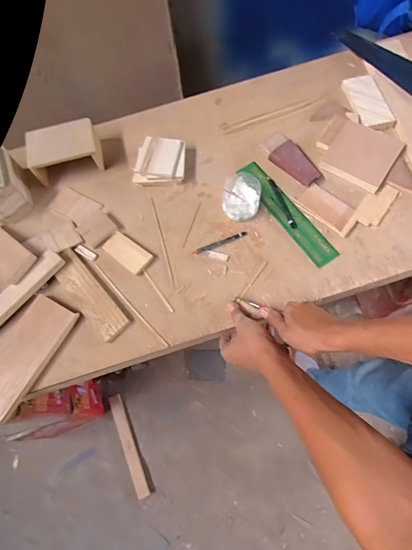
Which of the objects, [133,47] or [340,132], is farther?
[133,47]

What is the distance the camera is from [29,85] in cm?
82.6

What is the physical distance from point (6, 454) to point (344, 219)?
1.351 m

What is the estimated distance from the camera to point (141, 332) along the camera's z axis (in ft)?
1.820

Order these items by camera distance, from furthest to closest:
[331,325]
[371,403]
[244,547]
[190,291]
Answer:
[244,547]
[371,403]
[190,291]
[331,325]

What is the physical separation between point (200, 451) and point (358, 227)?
988mm

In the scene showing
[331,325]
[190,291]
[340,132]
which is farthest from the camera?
[340,132]

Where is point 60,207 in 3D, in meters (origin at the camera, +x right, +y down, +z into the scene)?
(-0.289, -0.134, 0.654)

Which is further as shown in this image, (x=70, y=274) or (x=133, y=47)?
(x=133, y=47)

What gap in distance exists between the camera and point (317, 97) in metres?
0.721

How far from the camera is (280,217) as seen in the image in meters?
0.612

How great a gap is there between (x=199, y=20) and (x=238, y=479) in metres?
1.433

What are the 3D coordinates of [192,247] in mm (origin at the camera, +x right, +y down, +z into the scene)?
(-25, -50, 609)

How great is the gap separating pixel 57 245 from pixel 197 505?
3.360ft

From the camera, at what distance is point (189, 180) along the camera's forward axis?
2.158 feet

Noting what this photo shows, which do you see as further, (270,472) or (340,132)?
(270,472)

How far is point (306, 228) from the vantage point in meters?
0.602

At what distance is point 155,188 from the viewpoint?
65.9 centimetres

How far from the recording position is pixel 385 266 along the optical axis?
0.566m

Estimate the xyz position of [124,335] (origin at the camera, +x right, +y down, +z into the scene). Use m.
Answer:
(-0.137, 0.101, 0.555)

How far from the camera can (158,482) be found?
115.9 centimetres

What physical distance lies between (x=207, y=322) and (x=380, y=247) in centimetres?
32.9

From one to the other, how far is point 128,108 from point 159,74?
12.5cm
